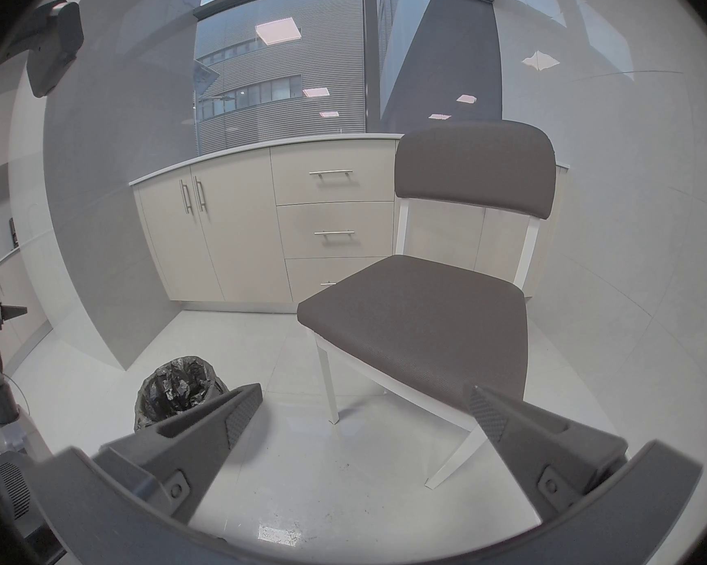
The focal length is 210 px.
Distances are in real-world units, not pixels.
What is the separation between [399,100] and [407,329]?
1.302 metres

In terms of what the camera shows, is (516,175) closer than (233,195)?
Yes

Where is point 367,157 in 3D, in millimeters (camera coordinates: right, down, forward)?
(46, -431, 662)

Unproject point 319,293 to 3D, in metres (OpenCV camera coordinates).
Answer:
(-0.067, 0.022, 0.417)

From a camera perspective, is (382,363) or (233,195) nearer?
(382,363)

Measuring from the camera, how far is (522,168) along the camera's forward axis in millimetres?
331

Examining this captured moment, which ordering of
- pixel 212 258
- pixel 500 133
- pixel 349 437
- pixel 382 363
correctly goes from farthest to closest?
pixel 212 258
pixel 349 437
pixel 500 133
pixel 382 363

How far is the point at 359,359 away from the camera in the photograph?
0.965 ft

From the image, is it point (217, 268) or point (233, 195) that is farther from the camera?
point (217, 268)

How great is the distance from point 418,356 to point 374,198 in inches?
24.45

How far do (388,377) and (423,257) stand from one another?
0.647 metres

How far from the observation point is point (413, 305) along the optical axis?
1.194 feet

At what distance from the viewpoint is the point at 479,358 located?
0.803 ft

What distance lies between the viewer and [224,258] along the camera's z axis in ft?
2.849

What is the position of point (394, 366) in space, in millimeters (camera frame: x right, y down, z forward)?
(52, 108, 257)

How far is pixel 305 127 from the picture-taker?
1.093 m

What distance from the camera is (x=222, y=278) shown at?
92.0 centimetres

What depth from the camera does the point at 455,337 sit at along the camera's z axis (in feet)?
0.933

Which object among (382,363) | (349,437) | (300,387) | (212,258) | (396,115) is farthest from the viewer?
(396,115)

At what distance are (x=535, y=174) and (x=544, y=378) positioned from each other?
0.778 metres

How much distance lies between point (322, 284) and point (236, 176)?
567mm

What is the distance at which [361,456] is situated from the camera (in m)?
0.485

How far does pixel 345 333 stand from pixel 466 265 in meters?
0.754
